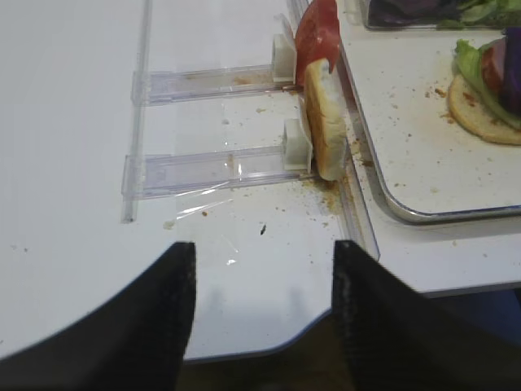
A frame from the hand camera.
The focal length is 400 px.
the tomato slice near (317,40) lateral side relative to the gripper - right
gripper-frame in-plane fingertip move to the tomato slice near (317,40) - 0.049m to the right, 0.054m up
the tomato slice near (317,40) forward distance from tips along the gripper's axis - 0.251m
